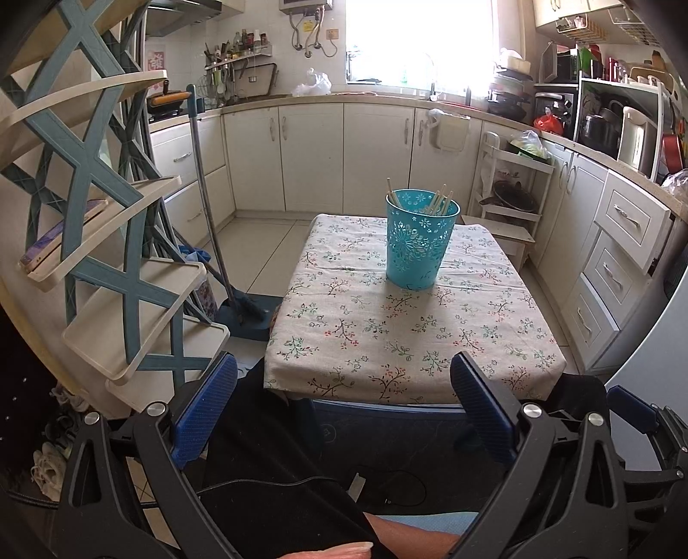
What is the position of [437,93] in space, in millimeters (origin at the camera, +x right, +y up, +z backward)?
(665, 1300, -1426)

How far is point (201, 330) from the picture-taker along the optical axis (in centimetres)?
51.9

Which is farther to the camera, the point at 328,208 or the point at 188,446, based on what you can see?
the point at 328,208

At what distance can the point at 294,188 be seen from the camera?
1.55m

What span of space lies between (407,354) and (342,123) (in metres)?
1.30

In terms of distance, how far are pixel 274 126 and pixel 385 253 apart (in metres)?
1.19

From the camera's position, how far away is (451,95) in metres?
1.41

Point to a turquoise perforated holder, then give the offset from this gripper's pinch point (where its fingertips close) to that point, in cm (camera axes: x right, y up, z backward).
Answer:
[418,246], offset (12.8, 9.1, -30.3)

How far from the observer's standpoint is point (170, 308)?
0.34 meters

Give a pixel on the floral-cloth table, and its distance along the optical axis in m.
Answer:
(413,340), 0.399 m

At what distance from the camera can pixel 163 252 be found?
522 mm

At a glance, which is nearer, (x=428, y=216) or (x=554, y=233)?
(x=428, y=216)

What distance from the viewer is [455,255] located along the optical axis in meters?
0.60

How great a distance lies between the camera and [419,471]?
1.804ft

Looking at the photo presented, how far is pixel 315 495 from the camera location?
222mm

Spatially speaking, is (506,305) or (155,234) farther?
(506,305)

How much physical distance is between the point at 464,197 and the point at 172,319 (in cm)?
151.3

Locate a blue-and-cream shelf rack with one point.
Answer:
[99, 224]

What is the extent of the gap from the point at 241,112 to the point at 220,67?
0.68 meters

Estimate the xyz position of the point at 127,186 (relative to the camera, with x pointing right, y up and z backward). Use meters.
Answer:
(-0.255, 0.111, -0.224)
